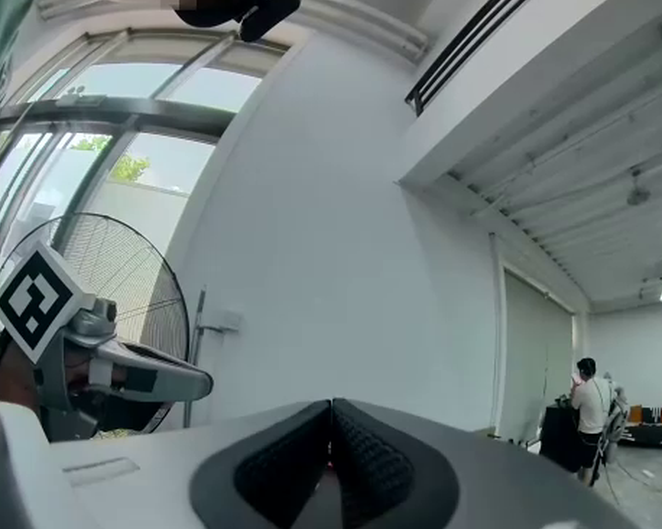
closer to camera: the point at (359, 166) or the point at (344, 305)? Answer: It's the point at (344, 305).
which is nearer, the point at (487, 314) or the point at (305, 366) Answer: The nearer one is the point at (305, 366).
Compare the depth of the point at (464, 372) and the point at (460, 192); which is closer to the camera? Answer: The point at (464, 372) is nearer the lens.
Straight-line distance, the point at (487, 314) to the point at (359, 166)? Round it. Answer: I get 1.4 m.
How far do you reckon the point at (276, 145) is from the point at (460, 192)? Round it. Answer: About 1.4 m apart.
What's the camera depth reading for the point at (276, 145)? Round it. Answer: Estimated at 1.2 m.
